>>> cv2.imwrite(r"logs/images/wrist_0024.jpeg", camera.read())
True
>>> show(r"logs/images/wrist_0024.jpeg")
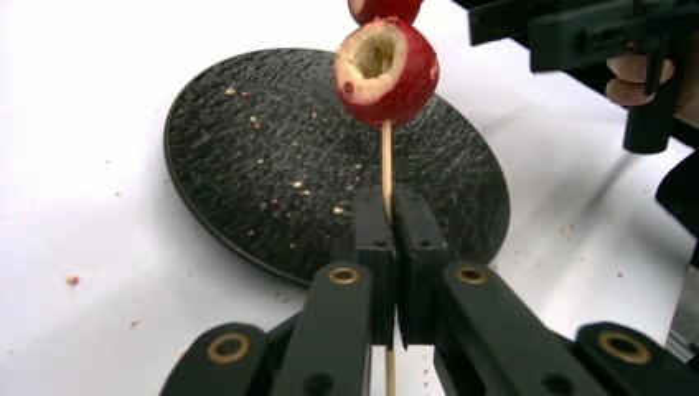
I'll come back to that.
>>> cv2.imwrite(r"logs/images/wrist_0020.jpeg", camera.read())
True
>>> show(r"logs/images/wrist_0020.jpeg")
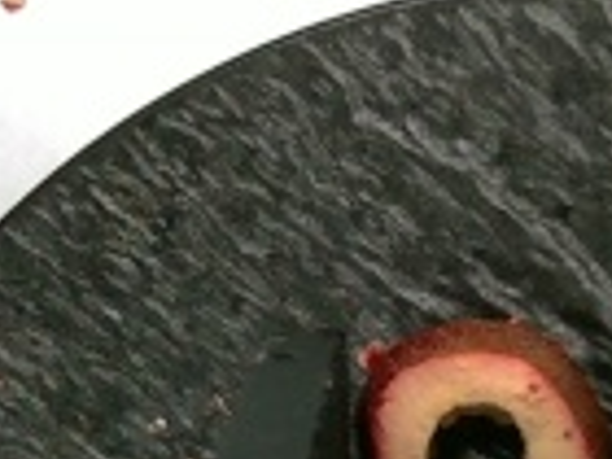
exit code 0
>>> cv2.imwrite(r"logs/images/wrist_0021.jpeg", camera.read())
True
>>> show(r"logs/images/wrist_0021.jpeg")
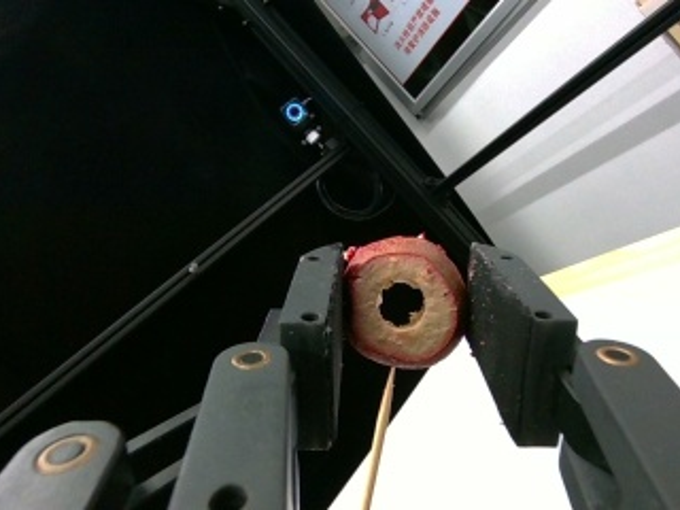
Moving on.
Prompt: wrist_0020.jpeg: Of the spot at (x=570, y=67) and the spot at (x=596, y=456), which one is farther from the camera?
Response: spot at (x=570, y=67)

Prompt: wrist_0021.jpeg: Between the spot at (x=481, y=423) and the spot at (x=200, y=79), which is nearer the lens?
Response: spot at (x=481, y=423)

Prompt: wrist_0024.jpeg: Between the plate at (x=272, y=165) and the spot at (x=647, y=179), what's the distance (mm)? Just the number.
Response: 352

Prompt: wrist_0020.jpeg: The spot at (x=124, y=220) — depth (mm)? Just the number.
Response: 131

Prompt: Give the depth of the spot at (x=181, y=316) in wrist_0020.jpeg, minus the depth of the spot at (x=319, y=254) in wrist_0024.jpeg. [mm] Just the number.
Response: -37

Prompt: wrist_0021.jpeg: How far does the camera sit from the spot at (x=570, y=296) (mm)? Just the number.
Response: 450

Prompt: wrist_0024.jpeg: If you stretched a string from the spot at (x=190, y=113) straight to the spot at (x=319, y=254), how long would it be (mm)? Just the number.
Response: 110

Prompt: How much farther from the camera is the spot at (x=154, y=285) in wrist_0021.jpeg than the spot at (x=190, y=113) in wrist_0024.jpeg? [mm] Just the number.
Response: 973

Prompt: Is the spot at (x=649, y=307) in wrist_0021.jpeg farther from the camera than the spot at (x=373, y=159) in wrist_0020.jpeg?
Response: Yes

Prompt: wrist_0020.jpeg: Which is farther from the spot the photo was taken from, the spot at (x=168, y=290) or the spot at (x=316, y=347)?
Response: spot at (x=168, y=290)

